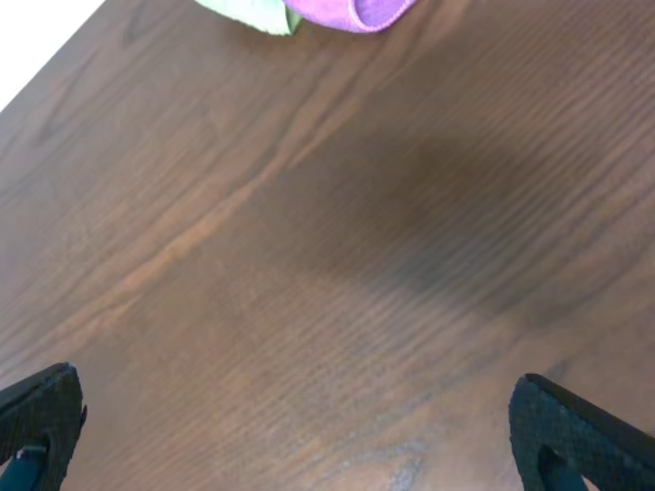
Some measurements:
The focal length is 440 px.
forward reach from the gripper tips to the lime-green cloth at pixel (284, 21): 28.0 cm
TCP correction for the lime-green cloth: Left 0.8 cm; up 8.5 cm
